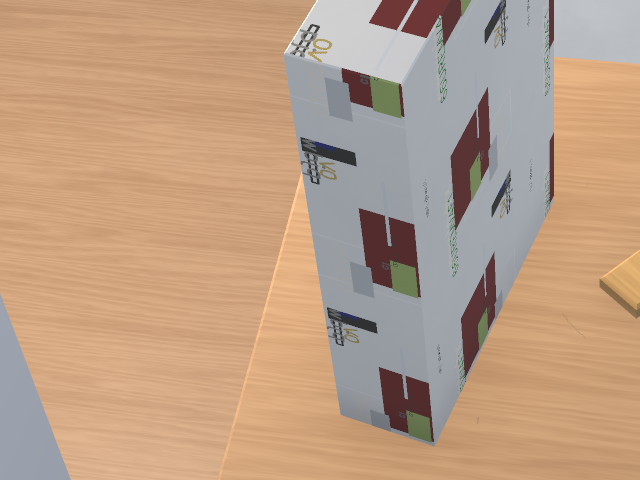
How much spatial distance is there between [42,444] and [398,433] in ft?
2.438

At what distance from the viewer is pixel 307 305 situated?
1.113 m

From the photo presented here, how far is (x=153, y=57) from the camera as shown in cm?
233.2

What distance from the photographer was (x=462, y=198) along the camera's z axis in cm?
95.7

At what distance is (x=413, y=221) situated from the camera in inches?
35.10

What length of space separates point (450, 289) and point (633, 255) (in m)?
0.161

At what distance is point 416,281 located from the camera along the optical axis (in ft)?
3.048

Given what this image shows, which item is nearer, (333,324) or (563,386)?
(333,324)

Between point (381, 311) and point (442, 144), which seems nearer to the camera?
point (442, 144)

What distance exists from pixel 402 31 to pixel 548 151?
0.907ft

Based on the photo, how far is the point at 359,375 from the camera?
40.21 inches

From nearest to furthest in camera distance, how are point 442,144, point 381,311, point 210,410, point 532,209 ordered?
point 442,144 < point 381,311 < point 532,209 < point 210,410

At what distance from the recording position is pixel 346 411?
105.8 centimetres

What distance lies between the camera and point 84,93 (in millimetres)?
2306

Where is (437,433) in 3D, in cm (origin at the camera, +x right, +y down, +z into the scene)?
(6.4, 10.5, 104.3)

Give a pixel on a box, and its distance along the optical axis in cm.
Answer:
(420,187), 88.6 cm

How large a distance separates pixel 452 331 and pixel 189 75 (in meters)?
1.338

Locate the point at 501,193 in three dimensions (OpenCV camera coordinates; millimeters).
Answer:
(97, -25, 1025)
